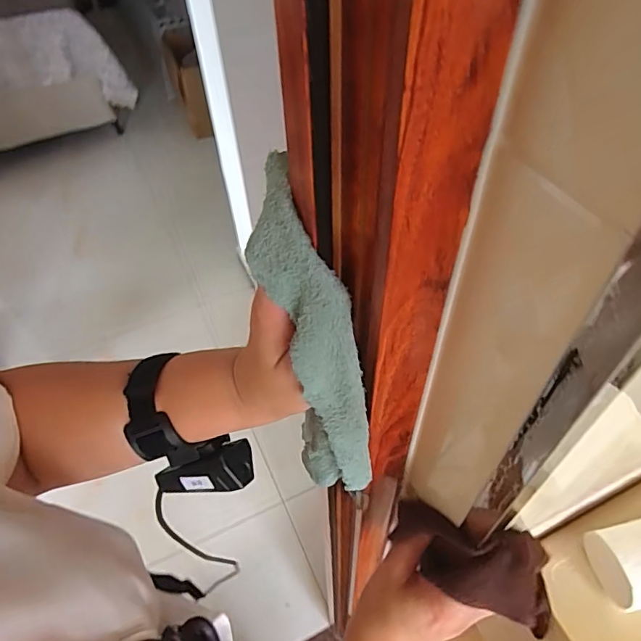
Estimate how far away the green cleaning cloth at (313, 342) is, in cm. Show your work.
Edge pixels: (267, 156), (362, 490)
Real size ≈ 19.5 cm
Apparent size = sqrt((362 - 267)^2 + (490 - 156)^2) = 347 px
Focal length ≈ 500 px
Distance = focal length * real size / apparent size = 500 * 19.5 / 347 = 28.1 cm
